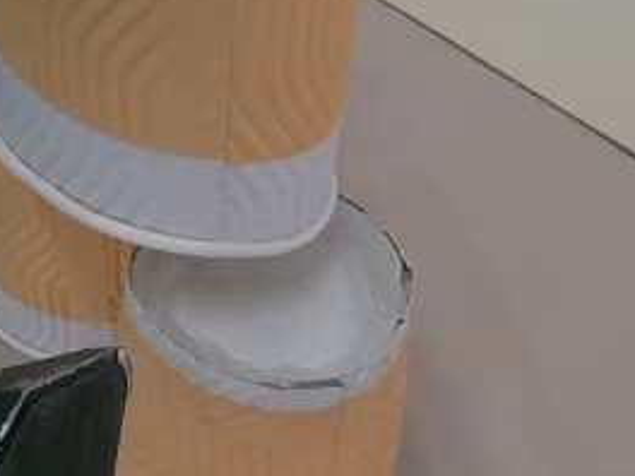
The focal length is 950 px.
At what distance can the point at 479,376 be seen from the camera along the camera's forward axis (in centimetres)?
26.3

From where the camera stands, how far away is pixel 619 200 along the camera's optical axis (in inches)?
12.88

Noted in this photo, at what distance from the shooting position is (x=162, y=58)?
16.2 cm

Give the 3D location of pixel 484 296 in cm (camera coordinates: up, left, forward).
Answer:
(-1.8, -5.0, 28.6)

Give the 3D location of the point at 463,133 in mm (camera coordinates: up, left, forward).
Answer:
(37, -52, 341)

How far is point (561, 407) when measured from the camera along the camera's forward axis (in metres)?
0.260

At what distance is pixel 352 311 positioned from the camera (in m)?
0.180

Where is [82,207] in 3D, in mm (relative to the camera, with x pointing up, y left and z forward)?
(5, 43, 178)

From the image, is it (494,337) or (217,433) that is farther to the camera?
(494,337)

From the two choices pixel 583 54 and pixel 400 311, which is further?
pixel 583 54

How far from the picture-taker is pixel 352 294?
0.594ft

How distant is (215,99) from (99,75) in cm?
2.0

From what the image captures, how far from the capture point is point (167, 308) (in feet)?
0.567

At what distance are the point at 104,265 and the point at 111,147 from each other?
67 millimetres

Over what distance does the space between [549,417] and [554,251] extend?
67 mm

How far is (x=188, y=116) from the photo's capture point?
0.546ft

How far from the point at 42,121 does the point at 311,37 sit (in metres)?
0.053

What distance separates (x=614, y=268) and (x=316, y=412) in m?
0.158

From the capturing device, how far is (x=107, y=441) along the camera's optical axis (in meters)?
0.094

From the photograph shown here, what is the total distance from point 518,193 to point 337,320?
16.0cm

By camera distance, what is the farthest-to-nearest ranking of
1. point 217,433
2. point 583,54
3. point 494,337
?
point 583,54 → point 494,337 → point 217,433

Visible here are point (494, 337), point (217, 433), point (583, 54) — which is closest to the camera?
point (217, 433)
